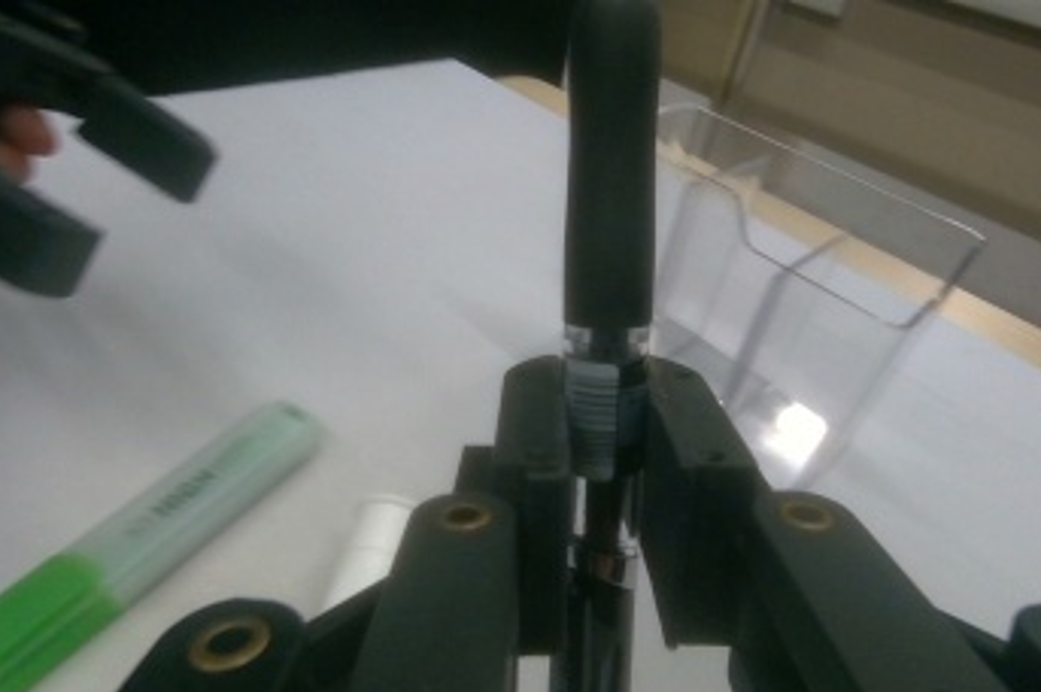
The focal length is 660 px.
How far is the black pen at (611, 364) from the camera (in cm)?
9.2
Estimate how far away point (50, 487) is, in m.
0.210
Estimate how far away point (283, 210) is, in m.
0.357
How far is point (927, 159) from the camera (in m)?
1.495
